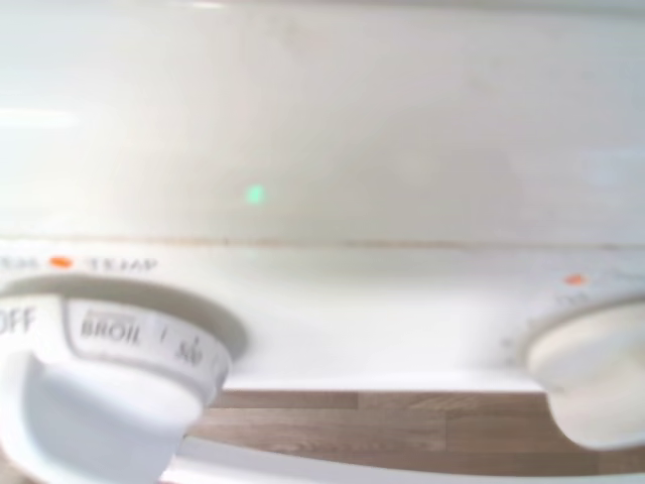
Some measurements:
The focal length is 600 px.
(1) Report the depth value at the point at (583,22).
a) 96mm
b) 137mm
Solution: a) 96mm
(2) I want to know how far the point at (117,198) is from the camera.
a) 103mm
b) 53mm
Solution: a) 103mm
(3) From where this photo was taken, how far away is the point at (442,209)?
a) 36mm
b) 62mm
c) 107mm
Solution: c) 107mm
(4) In this picture, how far from the camera is the point at (367,436)?
a) 2079mm
b) 489mm
c) 1008mm
d) 4288mm
Solution: c) 1008mm
(5) depth of the point at (510,209)
a) 224mm
b) 465mm
c) 108mm
Solution: c) 108mm
